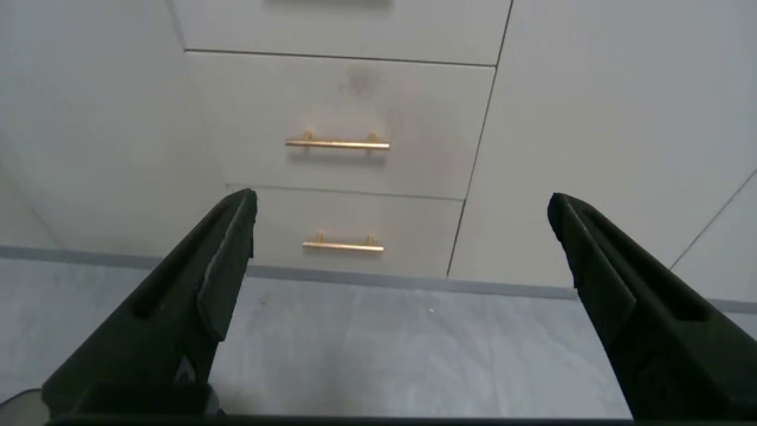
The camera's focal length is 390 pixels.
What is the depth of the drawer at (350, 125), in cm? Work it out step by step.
Real size ≈ 39.6 cm
Edges: (207, 118), (479, 133)
Size in pixels = √((479 - 207)² + (133 - 118)²) = 272 px
Depth = focal length · real size / size in pixels = 390 · 39.6 / 272 = 56.8 cm
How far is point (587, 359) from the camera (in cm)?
74.2
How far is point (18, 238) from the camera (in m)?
0.831
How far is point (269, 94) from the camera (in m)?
0.533
